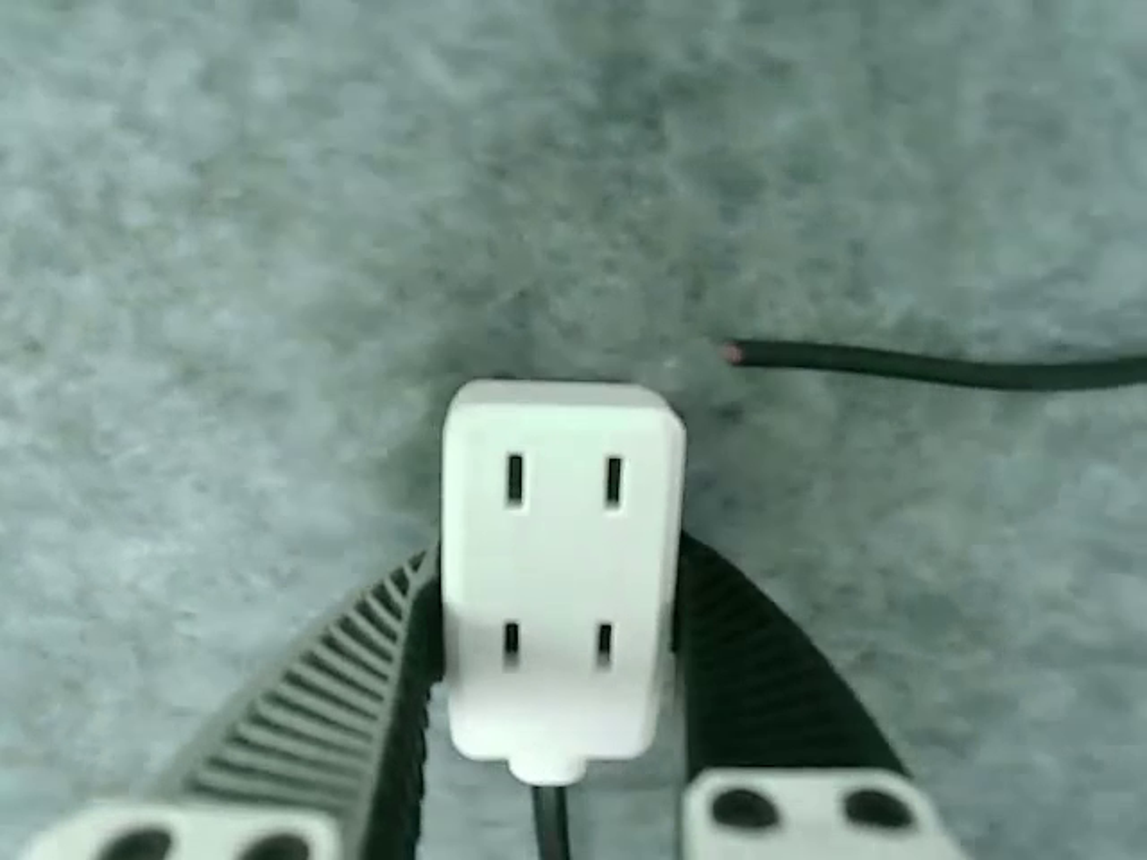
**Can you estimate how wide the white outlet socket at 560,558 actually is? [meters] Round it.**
0.03

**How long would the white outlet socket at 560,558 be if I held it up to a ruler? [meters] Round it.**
0.06

